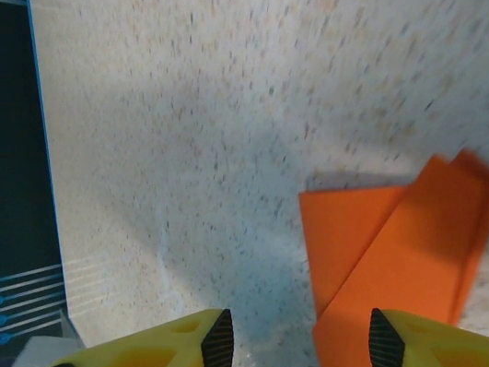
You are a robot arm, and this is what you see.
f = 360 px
find the forward offset of the orange paper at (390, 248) from the fingertips along the gripper's pointing direction
3.9 centimetres.
what's the side-to-side gap from the fingers to the orange paper
Right 3.2 centimetres.
